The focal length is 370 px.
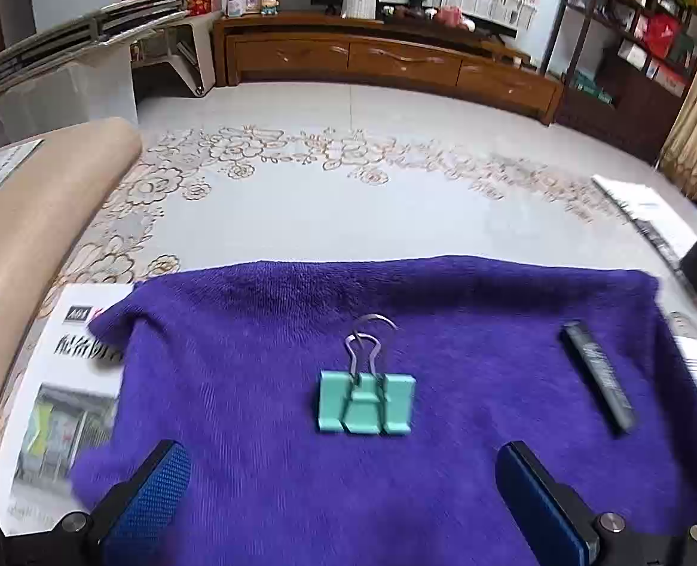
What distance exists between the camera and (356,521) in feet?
0.423

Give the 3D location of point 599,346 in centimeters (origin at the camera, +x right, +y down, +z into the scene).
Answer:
(16.8, 3.5, 20.1)

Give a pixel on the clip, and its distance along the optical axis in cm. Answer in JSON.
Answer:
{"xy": [365, 402], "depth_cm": 15.4}

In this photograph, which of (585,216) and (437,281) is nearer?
(437,281)

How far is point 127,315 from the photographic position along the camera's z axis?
0.485ft

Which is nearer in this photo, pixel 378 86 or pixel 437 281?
pixel 437 281

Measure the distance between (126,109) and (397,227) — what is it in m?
1.421

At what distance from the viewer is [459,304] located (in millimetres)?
201

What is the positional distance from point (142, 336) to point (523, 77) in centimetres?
212.7

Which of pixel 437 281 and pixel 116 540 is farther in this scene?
pixel 437 281

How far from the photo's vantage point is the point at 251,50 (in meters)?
1.535

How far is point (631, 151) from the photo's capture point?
1.871 metres

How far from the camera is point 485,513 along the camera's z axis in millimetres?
133

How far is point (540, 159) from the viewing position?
1.416m

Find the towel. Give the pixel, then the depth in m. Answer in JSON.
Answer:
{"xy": [289, 551], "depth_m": 0.117}

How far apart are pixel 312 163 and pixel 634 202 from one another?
421 millimetres

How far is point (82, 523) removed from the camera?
0.172ft

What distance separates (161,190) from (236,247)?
11.3cm

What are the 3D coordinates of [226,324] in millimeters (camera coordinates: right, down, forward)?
(-60, 19, 172)
